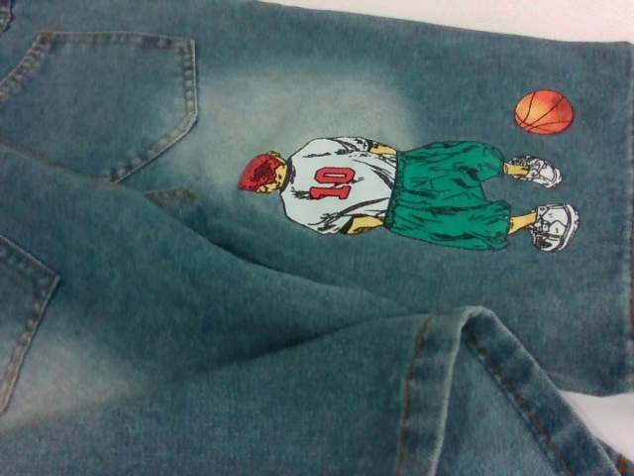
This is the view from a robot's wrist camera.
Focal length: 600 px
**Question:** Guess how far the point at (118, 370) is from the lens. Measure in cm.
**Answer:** Approximately 25.6 cm.

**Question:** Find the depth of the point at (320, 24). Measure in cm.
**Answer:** Approximately 34.9 cm.

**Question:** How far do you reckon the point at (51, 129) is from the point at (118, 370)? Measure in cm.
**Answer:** Approximately 15.8 cm.

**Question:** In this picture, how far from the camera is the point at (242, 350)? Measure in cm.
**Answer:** Approximately 25.1 cm.

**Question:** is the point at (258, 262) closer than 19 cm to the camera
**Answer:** Nope.

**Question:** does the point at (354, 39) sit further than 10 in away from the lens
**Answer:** Yep.

